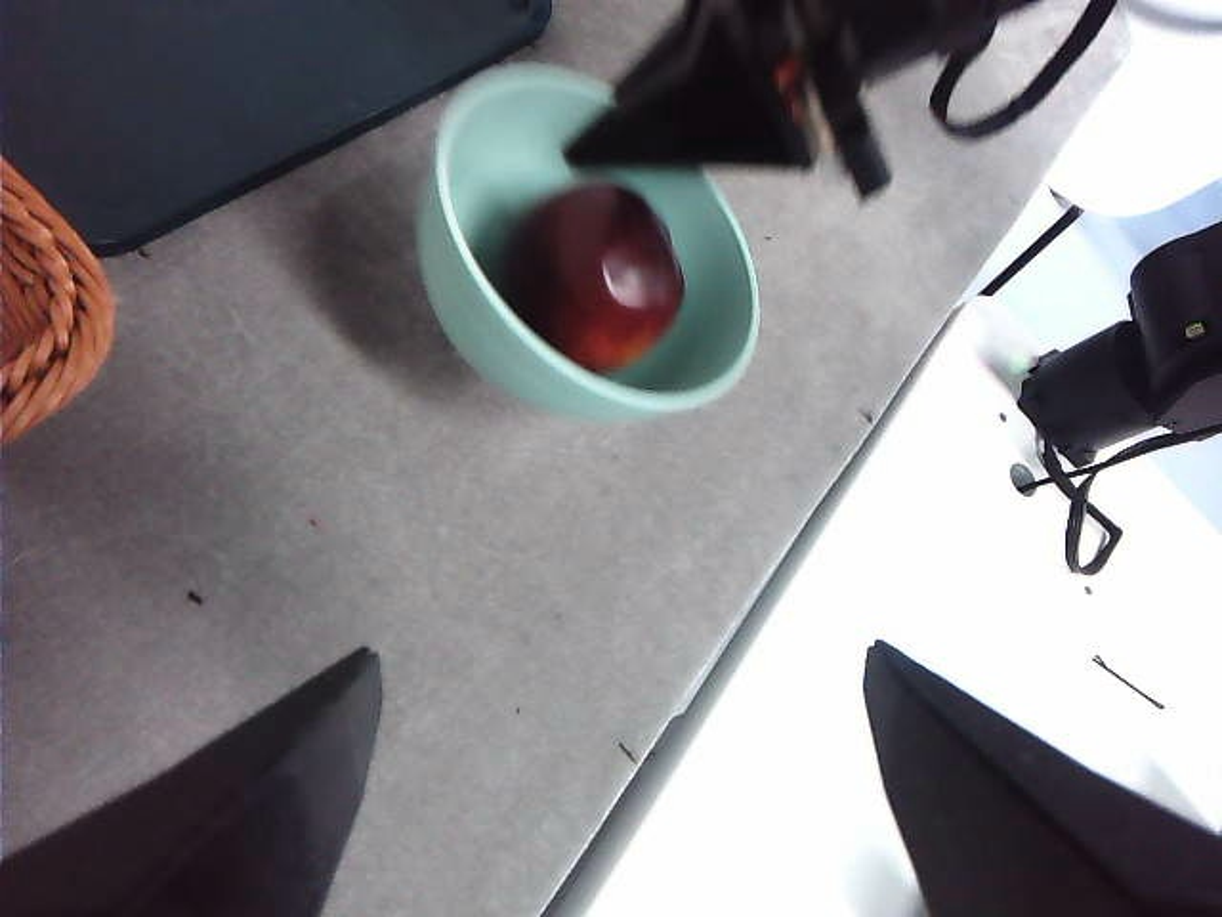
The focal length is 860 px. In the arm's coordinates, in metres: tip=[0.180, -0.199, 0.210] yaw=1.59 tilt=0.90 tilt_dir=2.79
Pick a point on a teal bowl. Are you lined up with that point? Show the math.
Teal bowl: at (510, 123)
Spot straight below the gripper: (383, 793)
Offset right in the picture ≈ 0.002 m
Offset up in the picture ≈ 0.208 m
Picture right, in the arm's axes = (cos(yaw), sin(yaw)) = (cos(1.59), sin(1.59)) = (-0.019, 1.000)
Picture up, in the arm's axes = (-sin(yaw), cos(yaw)) = (-1.000, -0.019)
Move = offset right × picture right + offset up × picture up = 0.002 × (-0.019, 1.000) + 0.208 × (-1.000, -0.019) = (-0.208, -0.002) m
New position = tip + move = (0.180, -0.199) + (-0.208, -0.002) = (-0.028, -0.201) m
Length of the move = √((-0.208)² + (-0.002)²) = 0.208 m
Lined up (within 0.02 m)? 0.208 ≥ 0.02, so no
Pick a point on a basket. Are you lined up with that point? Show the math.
Basket: at (58, 300)
Spot straight below the gripper: (383, 793)
Offset right in the picture ≈ -0.110 m
Offset up in the picture ≈ 0.110 m
Picture right, in the arm's axes = (cos(yaw), sin(yaw)) = (cos(1.59), sin(1.59)) = (-0.019, 1.000)
Picture up, in the arm's axes = (-sin(yaw), cos(yaw)) = (-1.000, -0.019)
Move = offset right × picture right + offset up × picture up = -0.110 × (-0.019, 1.000) + 0.110 × (-1.000, -0.019) = (-0.108, -0.112) m
New position = tip + move = (0.180, -0.199) + (-0.108, -0.112) = (0.072, -0.311) m
Length of the move = √((-0.108)² + (-0.112)²) = 0.156 m
Lined up (within 0.02 m)? 0.156 ≥ 0.02, so no
